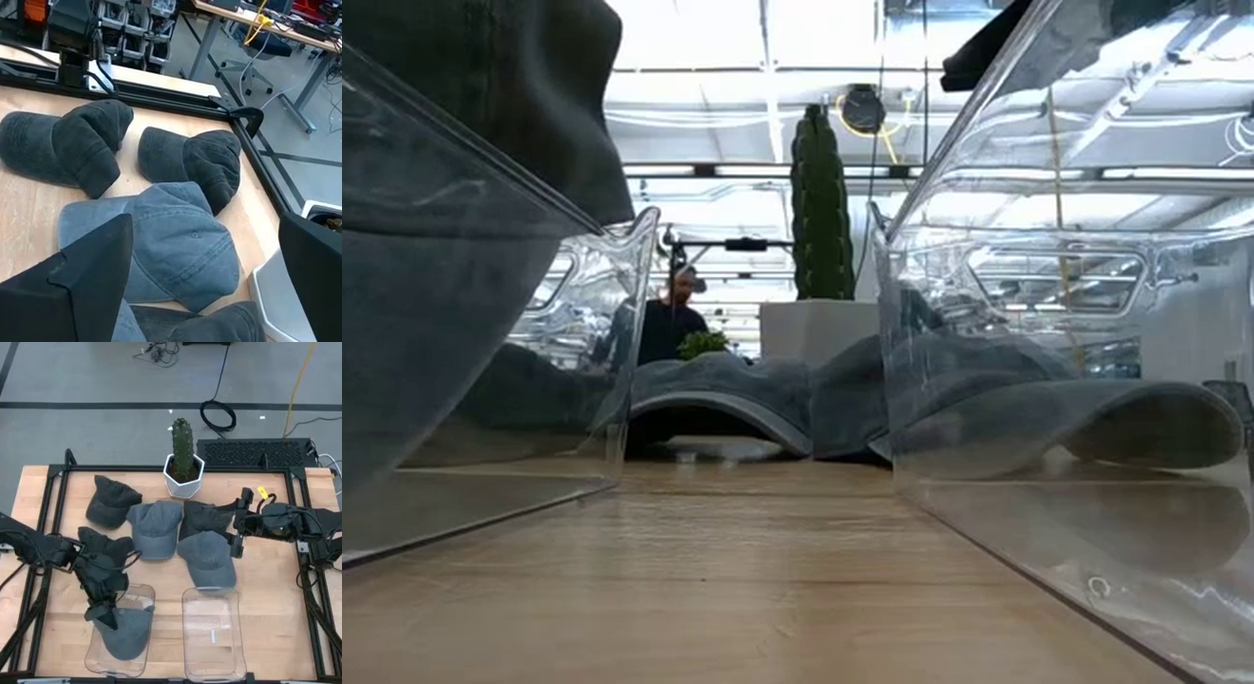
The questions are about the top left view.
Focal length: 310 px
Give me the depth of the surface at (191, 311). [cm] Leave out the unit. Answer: 35.4
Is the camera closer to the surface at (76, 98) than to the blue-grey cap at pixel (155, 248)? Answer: No.
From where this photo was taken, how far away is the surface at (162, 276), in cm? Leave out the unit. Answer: 34.0
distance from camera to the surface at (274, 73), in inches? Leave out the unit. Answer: 144.1
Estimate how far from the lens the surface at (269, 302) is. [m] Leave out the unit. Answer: 0.357
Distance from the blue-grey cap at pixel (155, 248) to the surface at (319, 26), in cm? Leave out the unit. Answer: 284.3
